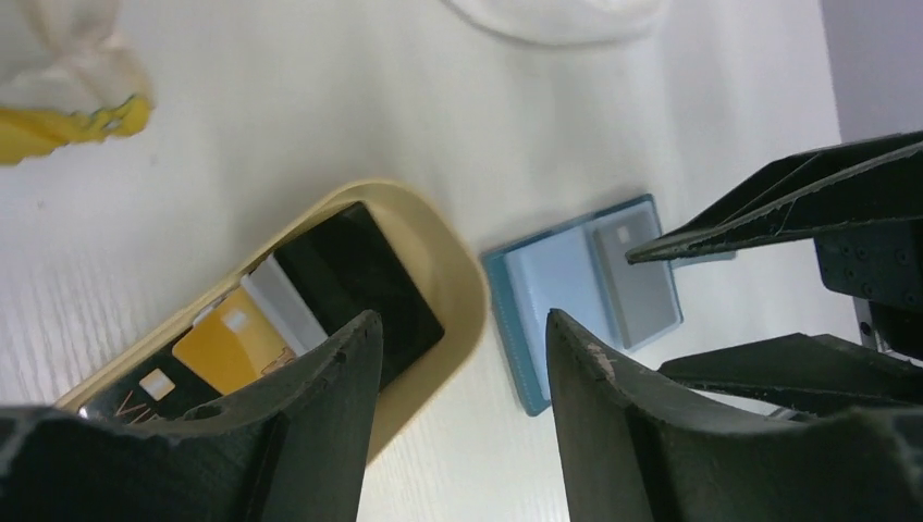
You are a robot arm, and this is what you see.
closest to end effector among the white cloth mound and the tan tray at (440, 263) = the tan tray
